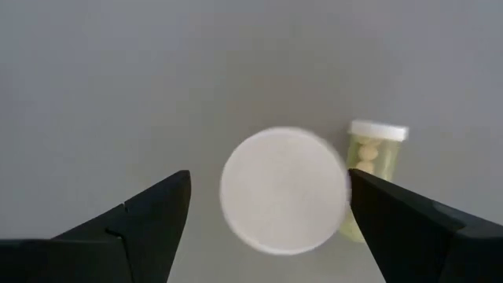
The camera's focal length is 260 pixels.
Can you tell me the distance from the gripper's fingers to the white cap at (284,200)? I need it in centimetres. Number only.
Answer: 2.4
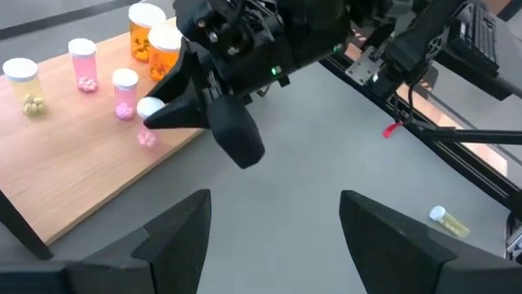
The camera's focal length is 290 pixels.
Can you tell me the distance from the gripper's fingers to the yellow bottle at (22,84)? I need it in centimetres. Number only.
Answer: 29.9
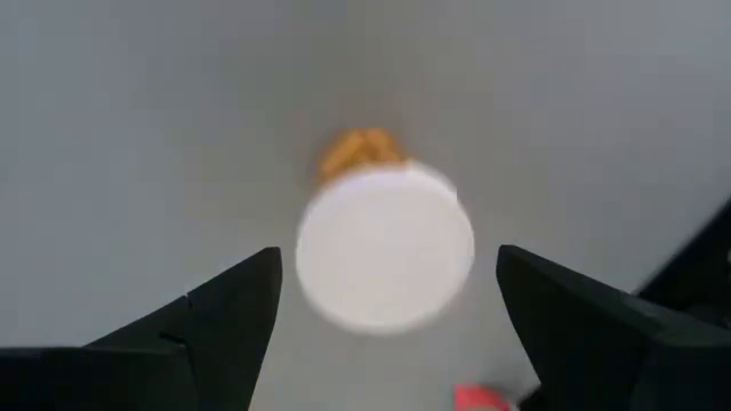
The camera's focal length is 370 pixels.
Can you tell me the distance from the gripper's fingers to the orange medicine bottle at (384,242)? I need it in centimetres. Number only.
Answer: 1.6
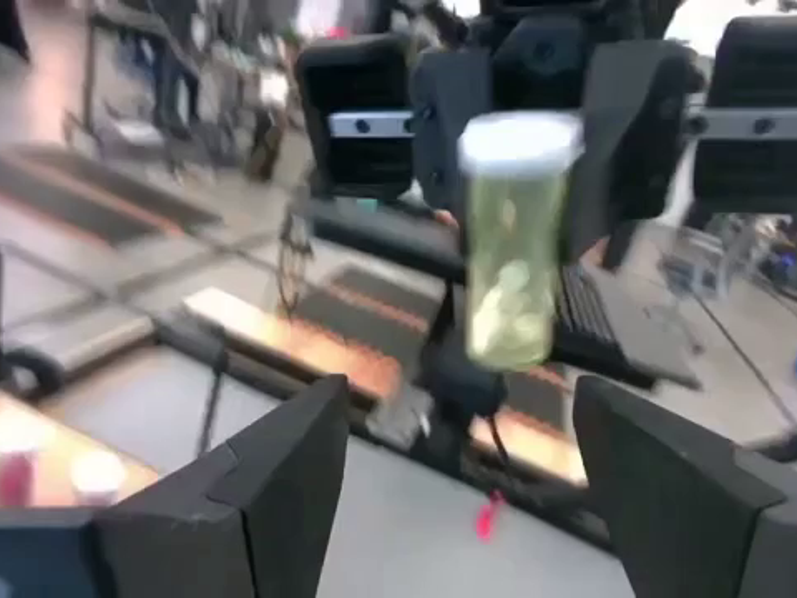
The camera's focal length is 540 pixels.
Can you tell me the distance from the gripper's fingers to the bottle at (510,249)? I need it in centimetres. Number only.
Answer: 4.4
